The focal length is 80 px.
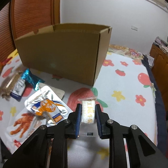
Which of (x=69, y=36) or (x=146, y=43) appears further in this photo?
(x=146, y=43)

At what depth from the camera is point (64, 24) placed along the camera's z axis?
0.994 ft

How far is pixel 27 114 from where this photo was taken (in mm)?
117

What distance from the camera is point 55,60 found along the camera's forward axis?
0.17 meters

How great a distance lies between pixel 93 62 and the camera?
14.1cm

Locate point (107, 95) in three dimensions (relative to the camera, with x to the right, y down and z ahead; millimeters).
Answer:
(52, 27, 173)

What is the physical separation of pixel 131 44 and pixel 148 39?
1.782ft

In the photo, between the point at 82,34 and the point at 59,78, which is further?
the point at 59,78

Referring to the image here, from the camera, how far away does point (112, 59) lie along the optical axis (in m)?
0.29

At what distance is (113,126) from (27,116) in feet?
0.48

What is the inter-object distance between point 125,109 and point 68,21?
2.41 meters

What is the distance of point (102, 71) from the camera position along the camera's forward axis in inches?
9.17

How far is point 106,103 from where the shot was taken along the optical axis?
159 mm

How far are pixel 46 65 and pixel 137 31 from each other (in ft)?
7.01

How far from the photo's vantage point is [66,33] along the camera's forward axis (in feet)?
0.38

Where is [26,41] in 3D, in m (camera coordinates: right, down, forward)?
(-0.164, -0.118, 0.155)

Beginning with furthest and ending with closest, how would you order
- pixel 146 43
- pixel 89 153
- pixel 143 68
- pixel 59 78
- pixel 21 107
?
pixel 146 43 > pixel 143 68 > pixel 59 78 > pixel 21 107 > pixel 89 153
